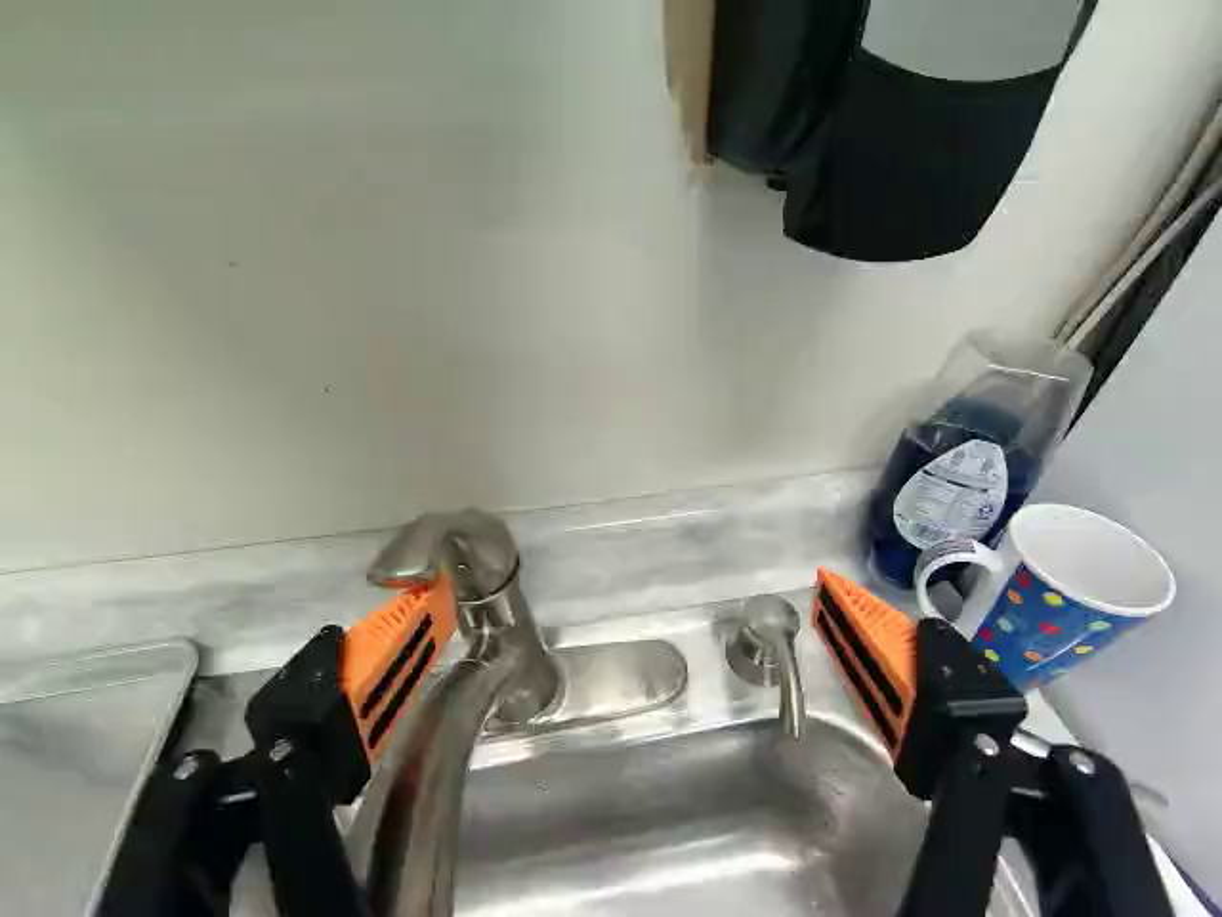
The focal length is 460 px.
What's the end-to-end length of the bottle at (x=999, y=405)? 21.1 centimetres
